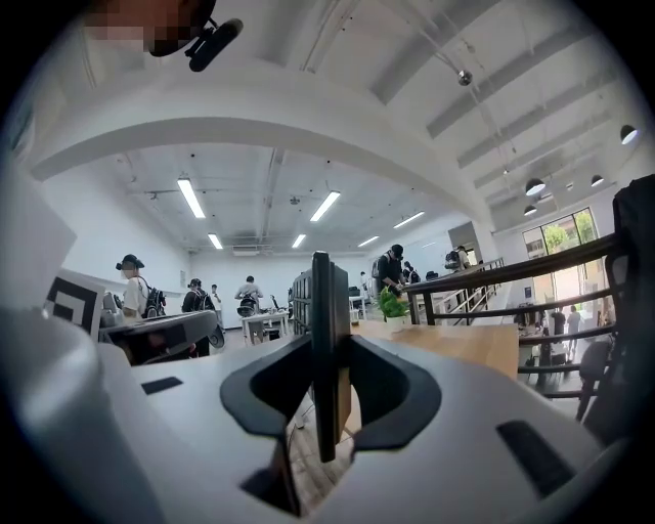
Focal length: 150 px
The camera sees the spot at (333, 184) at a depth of 382.5 centimeters.
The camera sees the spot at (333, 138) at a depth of 99.7 centimeters.
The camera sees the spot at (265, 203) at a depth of 379.2 centimeters.
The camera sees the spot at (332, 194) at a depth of 285.7 centimeters.
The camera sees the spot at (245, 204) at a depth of 360.8 centimeters.
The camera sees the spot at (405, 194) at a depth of 467.5 centimeters.
